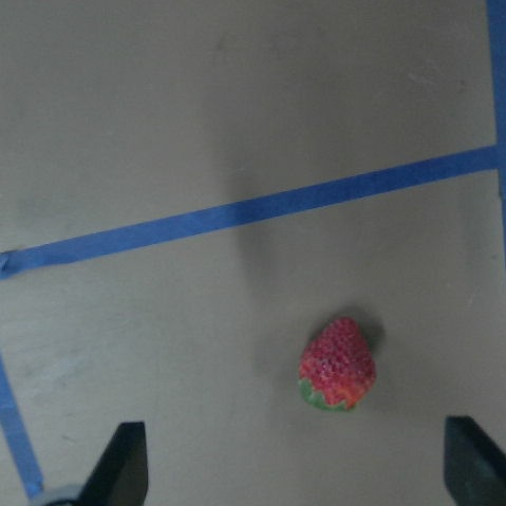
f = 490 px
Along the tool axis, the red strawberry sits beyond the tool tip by 3.7 cm.
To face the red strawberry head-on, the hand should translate 2.0 cm to the right and 0.7 cm up.
